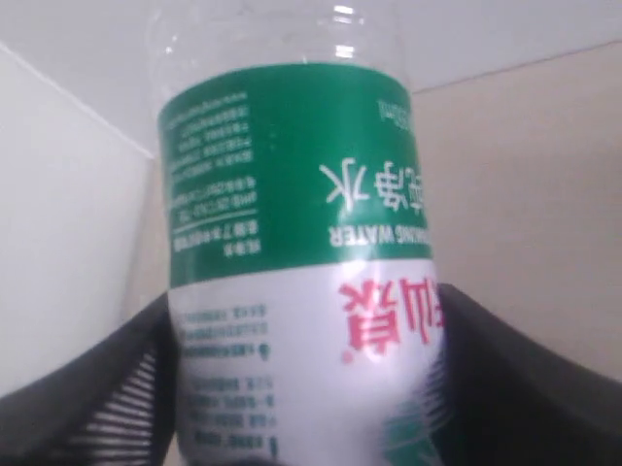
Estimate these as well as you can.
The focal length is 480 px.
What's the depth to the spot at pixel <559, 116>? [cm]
~43.3 cm
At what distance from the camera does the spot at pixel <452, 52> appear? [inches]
~18.2 in
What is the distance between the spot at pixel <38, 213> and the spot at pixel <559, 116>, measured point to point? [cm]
~48.9 cm
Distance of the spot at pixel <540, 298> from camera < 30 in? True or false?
true
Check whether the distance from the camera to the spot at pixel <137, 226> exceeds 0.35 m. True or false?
true
